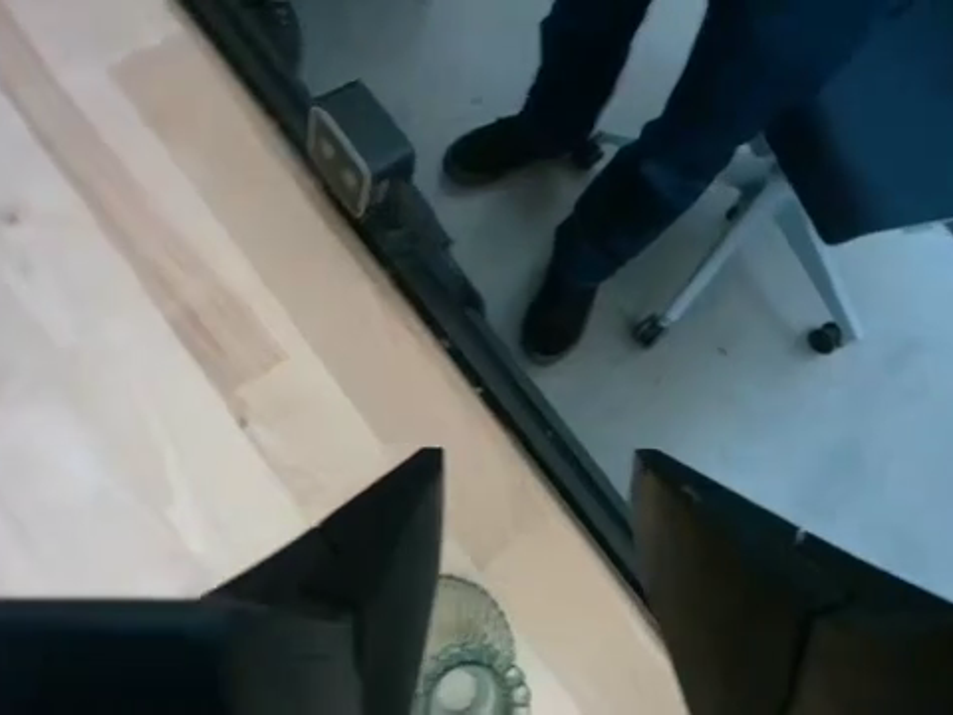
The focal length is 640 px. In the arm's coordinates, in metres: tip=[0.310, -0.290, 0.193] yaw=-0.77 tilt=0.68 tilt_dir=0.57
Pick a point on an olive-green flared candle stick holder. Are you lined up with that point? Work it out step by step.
Olive-green flared candle stick holder: at (461, 682)
Going straight down, the gripper lands at: (423, 539)
Gap right in the picture ≈ 0.018 m
Gap up in the picture ≈ -0.062 m
Picture right, in the arm's axes = (cos(yaw), sin(yaw)) = (cos(-0.77), sin(-0.77)) = (0.718, -0.696)
Picture up, in the arm's axes = (-sin(yaw), cos(yaw)) = (0.696, 0.718)
Move = gap right × picture right + gap up × picture up = 0.018 × (0.718, -0.696) + (-0.062) × (0.696, 0.718) = (-0.030, -0.057) m
Goal = tip + move = (0.310, -0.290) + (-0.030, -0.057) = (0.280, -0.347) m
Distance to move = √((-0.030)² + (-0.057)²) = 0.064 m
Lined up (within 0.02 m)? 0.064 ≥ 0.02, so no
